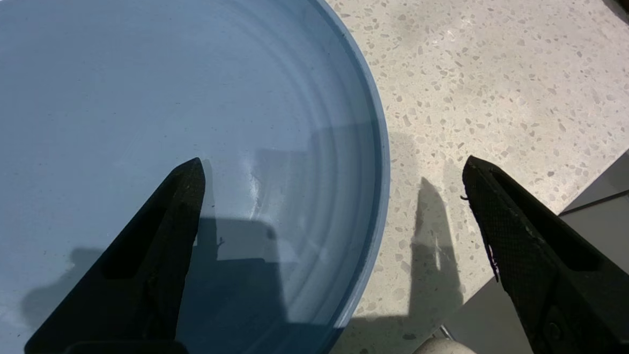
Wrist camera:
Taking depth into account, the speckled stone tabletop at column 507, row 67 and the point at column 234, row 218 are 170 millimetres apart.
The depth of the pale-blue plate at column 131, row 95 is 155 millimetres.
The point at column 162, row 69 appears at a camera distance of 160 millimetres.
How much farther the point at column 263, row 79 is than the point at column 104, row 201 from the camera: 22 millimetres.
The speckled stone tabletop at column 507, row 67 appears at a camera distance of 196 millimetres.
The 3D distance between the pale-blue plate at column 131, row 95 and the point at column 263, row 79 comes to 59 millimetres.
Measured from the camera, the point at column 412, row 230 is 158 millimetres away.
